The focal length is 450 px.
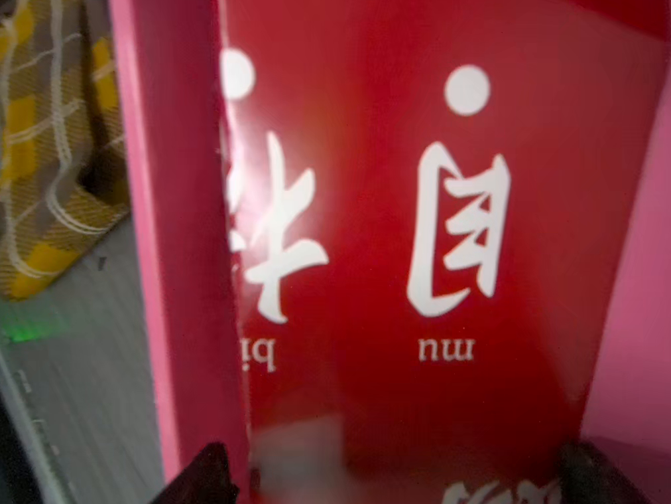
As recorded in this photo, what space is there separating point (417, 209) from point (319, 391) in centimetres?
3.7

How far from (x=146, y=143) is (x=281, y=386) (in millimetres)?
46

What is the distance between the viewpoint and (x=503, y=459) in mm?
92

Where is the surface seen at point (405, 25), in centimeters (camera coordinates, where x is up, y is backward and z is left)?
(3.3, -6.6, -1.1)

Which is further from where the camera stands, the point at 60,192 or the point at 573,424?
the point at 60,192

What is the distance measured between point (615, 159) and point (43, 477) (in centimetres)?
26.9

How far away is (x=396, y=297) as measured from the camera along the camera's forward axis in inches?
3.22

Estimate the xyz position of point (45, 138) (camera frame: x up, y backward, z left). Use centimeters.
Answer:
(5.1, -23.1, 13.2)

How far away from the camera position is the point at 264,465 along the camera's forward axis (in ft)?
0.30

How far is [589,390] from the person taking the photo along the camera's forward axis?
0.09 meters

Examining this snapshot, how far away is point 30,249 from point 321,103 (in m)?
0.20

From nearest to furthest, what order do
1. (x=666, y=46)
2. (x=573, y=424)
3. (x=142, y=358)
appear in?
(x=666, y=46) → (x=573, y=424) → (x=142, y=358)

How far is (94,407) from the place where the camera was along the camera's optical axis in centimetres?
22.6

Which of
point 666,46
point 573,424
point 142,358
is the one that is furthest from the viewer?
point 142,358

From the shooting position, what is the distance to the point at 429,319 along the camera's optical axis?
0.08 metres

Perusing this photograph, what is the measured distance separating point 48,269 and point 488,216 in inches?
8.77

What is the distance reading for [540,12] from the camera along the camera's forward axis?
0.208 feet

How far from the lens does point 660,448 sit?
0.08 meters

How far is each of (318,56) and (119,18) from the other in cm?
3.1

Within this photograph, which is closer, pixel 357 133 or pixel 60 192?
pixel 357 133

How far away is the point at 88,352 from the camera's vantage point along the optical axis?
231 millimetres

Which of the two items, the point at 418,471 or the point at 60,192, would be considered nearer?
the point at 418,471

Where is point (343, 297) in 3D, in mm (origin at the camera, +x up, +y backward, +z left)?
(-7, -82, -2)
